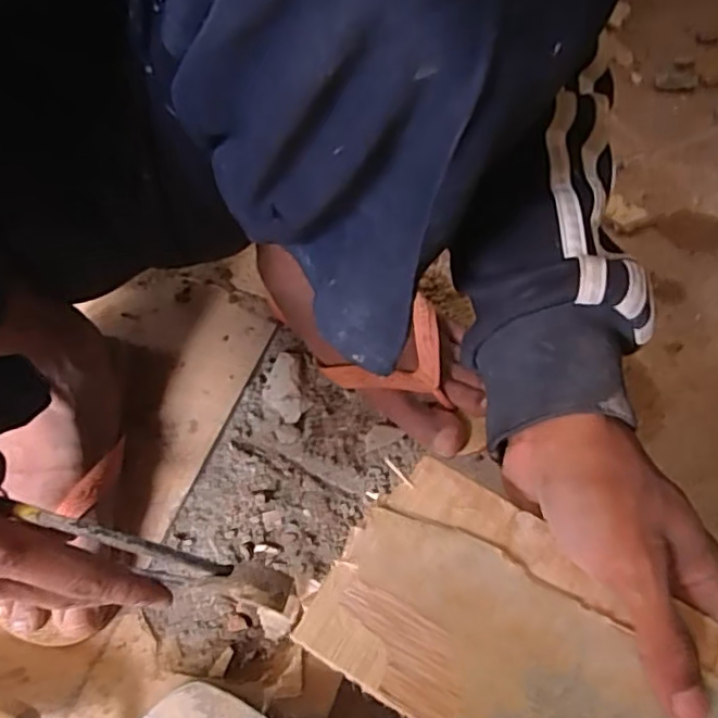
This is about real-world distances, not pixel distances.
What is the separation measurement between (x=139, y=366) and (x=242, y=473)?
116mm

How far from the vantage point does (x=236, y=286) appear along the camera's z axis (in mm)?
548

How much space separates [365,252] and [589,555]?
0.151 metres

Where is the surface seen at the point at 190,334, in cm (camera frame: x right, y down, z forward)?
(-13.1, -1.4, 52.3)

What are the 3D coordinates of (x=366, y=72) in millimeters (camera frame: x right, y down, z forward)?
(3, -68, 169)

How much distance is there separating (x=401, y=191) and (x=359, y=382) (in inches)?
9.32

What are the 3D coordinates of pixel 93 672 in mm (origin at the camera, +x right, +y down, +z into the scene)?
(-160, 193, 378)

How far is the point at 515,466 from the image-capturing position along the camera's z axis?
25.9 centimetres

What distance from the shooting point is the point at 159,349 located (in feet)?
1.682

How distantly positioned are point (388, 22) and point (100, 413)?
35.1cm

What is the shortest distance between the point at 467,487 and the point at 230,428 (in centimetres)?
26.7

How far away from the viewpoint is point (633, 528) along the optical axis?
0.696 feet

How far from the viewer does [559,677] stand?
212 mm

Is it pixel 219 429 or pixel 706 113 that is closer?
pixel 219 429

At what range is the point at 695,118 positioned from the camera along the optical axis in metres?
0.650

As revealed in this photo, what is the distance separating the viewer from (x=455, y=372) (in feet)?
1.498

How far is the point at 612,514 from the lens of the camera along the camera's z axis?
0.703 feet

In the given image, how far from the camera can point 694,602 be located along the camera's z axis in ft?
0.740

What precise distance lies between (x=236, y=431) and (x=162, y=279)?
0.507 ft
